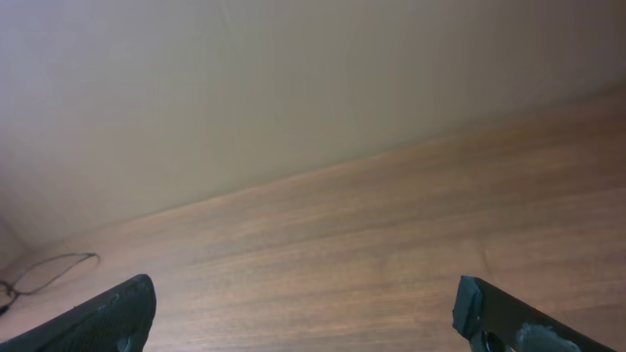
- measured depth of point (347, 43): 54.2 centimetres
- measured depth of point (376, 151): 62.0 centimetres
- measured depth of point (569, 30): 48.7 centimetres
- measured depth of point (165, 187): 73.7 centimetres
